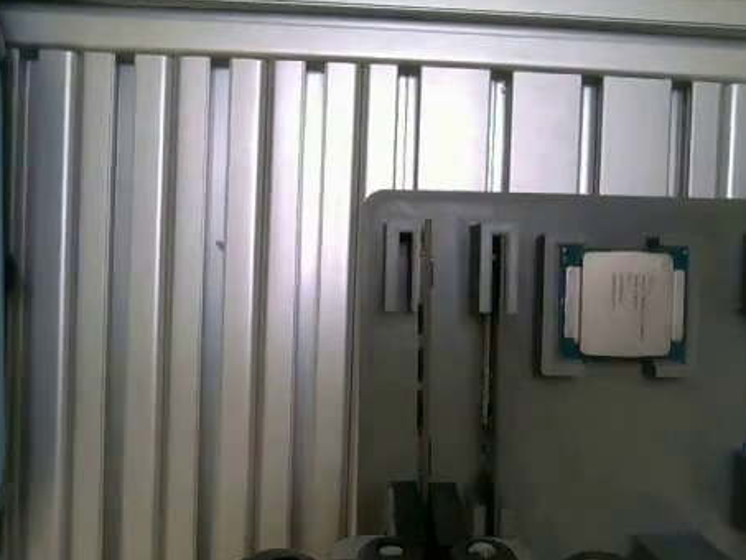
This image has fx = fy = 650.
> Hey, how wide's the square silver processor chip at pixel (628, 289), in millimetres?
Approx. 39 mm
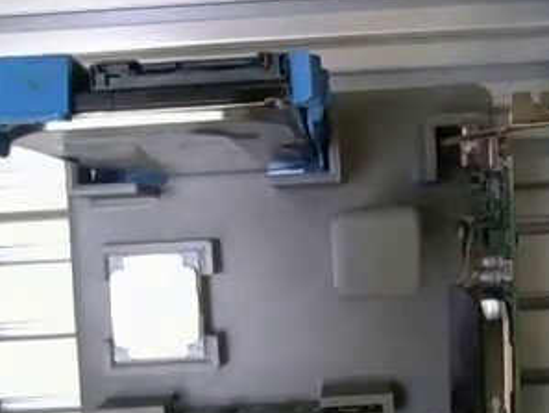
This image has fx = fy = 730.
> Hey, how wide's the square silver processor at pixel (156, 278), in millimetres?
Approx. 47 mm
